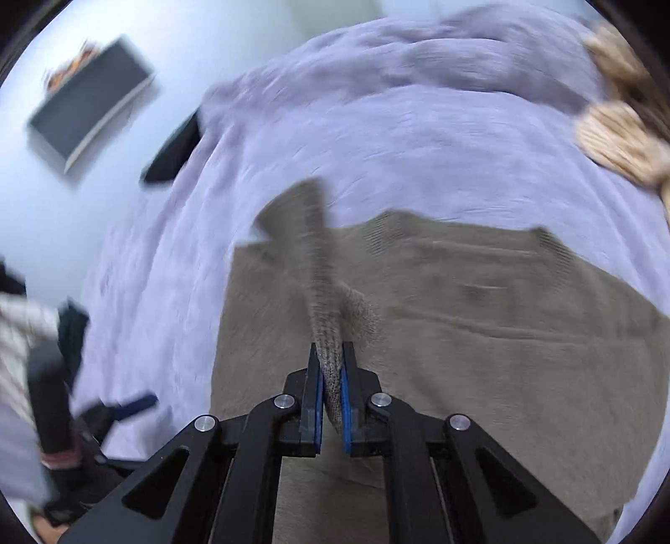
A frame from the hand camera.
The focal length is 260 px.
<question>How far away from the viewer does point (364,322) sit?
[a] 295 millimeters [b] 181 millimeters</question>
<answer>[b] 181 millimeters</answer>
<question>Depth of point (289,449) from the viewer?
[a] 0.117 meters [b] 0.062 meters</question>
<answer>[b] 0.062 meters</answer>
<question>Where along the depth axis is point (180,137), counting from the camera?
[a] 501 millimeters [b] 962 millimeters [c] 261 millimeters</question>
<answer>[a] 501 millimeters</answer>
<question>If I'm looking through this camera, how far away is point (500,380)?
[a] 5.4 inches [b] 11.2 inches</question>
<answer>[a] 5.4 inches</answer>
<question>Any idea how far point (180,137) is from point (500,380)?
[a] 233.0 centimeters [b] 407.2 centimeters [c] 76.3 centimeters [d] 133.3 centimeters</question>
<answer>[c] 76.3 centimeters</answer>
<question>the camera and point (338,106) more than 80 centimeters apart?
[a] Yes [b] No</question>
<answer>[b] No</answer>
